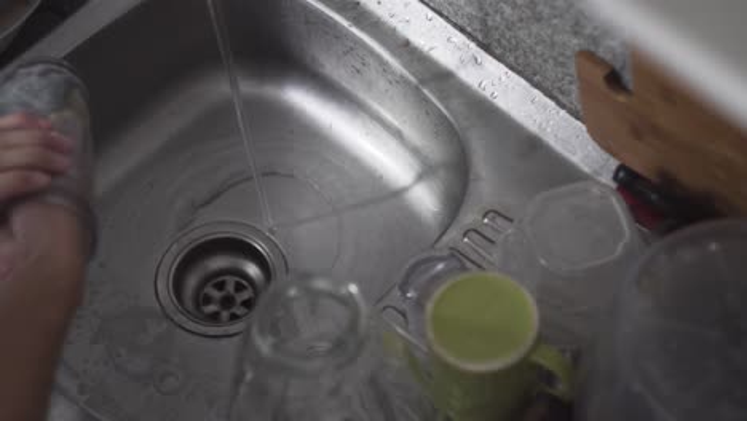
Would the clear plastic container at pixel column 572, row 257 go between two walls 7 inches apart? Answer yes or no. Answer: Yes.
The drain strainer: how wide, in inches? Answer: 4.5
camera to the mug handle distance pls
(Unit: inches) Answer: 33.0
